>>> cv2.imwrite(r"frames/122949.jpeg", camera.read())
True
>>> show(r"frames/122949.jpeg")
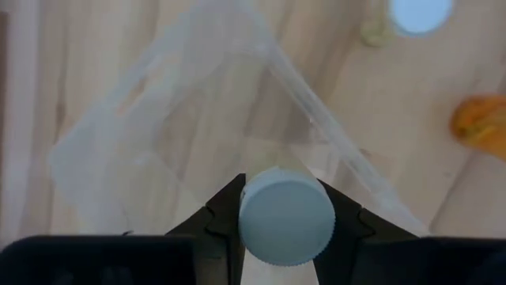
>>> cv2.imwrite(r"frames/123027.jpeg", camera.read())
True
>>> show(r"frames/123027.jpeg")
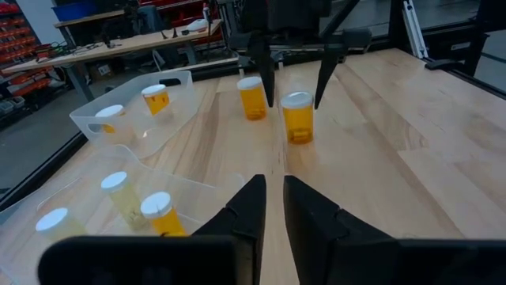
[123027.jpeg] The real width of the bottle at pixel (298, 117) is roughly 0.040 meters.
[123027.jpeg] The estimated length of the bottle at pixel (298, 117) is 0.074 meters.
